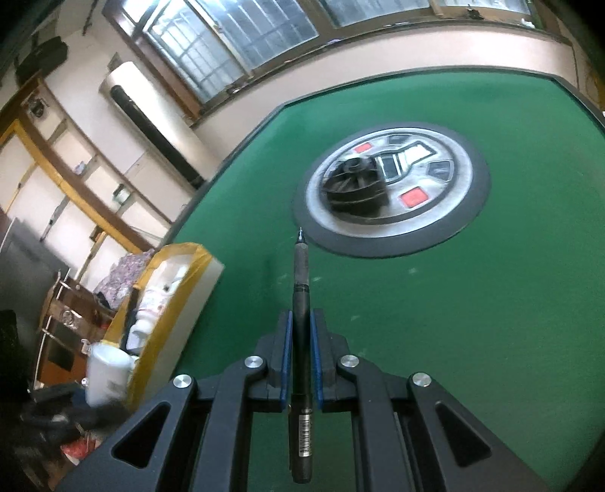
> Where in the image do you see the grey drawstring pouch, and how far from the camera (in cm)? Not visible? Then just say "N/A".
N/A
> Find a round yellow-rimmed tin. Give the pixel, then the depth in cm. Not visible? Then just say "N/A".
N/A
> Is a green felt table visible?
yes
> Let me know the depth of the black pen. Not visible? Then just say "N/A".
roughly 11.5 centimeters
